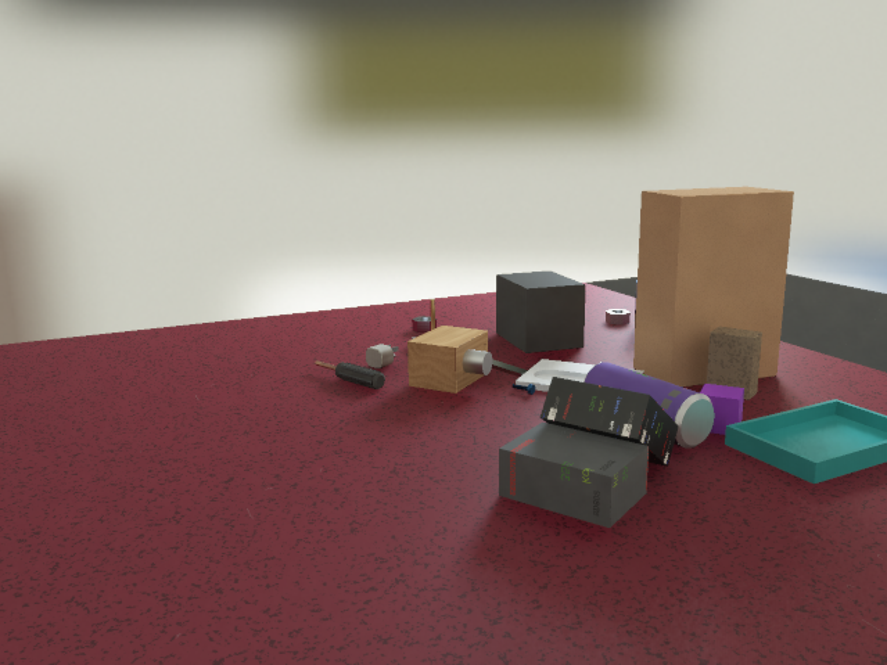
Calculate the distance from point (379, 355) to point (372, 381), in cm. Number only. 8.6
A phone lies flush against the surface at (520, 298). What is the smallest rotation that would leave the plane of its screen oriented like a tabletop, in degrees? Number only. 90
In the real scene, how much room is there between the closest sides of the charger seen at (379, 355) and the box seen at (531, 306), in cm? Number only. 17.0
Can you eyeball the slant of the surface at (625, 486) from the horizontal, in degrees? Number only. 90
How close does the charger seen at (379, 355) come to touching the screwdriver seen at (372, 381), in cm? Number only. 4.4
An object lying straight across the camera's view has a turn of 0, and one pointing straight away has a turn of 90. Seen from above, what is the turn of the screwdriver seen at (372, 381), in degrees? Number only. 42
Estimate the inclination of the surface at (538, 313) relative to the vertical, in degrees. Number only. 0
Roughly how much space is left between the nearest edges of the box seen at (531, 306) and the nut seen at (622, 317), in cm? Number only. 9.7
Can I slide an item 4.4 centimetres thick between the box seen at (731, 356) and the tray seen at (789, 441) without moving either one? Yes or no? Yes
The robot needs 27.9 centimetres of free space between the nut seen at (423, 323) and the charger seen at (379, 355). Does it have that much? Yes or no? No
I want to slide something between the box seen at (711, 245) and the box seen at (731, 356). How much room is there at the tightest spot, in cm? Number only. 0.8
